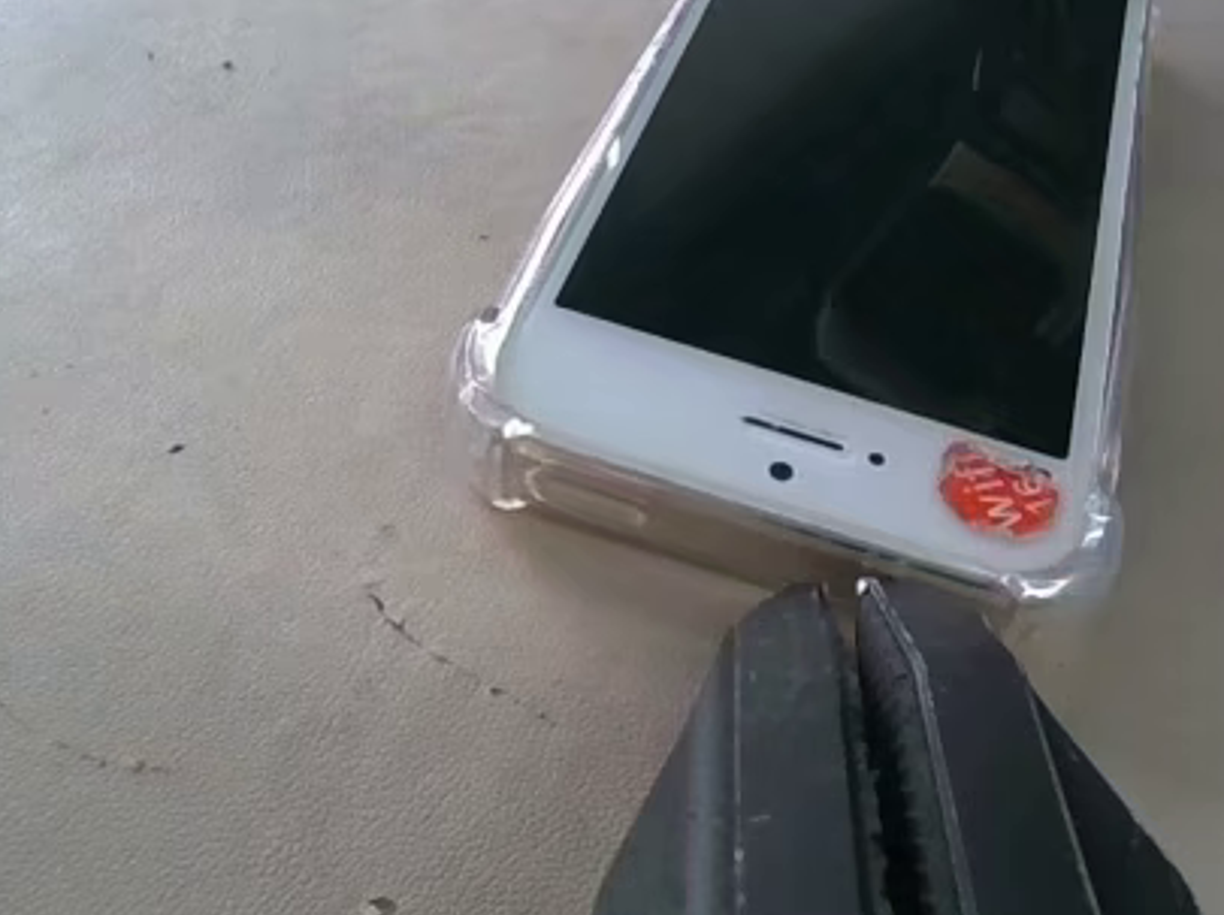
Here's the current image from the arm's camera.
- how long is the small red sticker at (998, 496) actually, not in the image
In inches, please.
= 0.4
